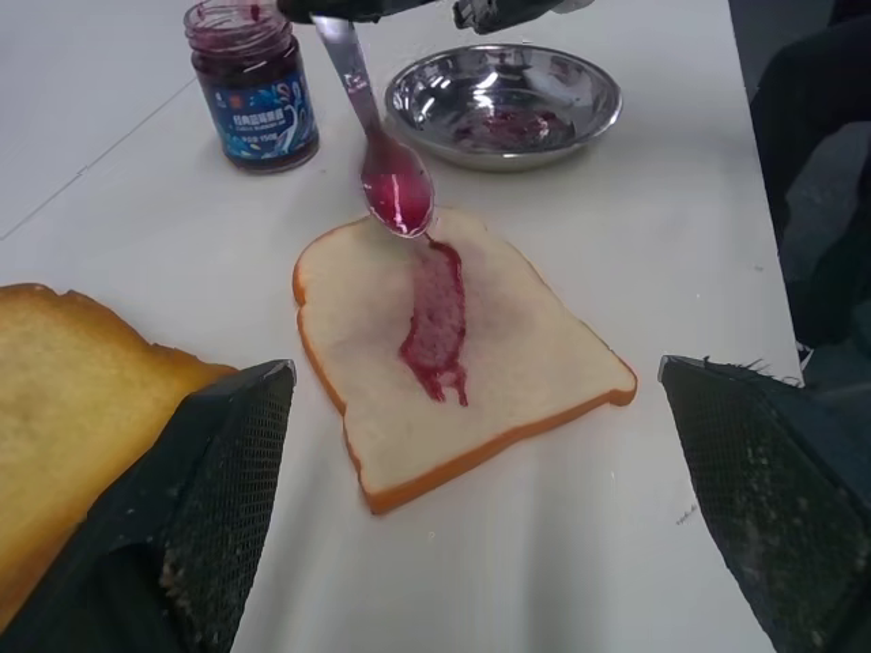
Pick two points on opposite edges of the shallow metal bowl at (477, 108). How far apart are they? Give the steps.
Physical span ~ 13.4 cm
Edge pixels: (387, 108), (621, 108)
Span in the image = 621 - 387 = 234 px
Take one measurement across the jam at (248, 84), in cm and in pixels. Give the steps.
Physical span ~ 5.2 cm
Edge pixels: (204, 94), (303, 72)
Span in the image = sqrt((303 - 204)**2 + (94 - 72)**2) = 101 px
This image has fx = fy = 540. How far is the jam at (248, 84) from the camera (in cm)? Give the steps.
Depth = focal length * physical span / span in the image = 540 * 5.2 / 101 = 27.8 cm
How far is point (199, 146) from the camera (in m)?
0.331
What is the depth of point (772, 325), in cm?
22.7
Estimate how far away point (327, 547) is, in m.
0.171
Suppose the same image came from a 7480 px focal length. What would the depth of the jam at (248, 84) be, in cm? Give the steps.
Depth = focal length * physical span / span in the image = 7480 * 5.2 / 101 = 385.1 cm
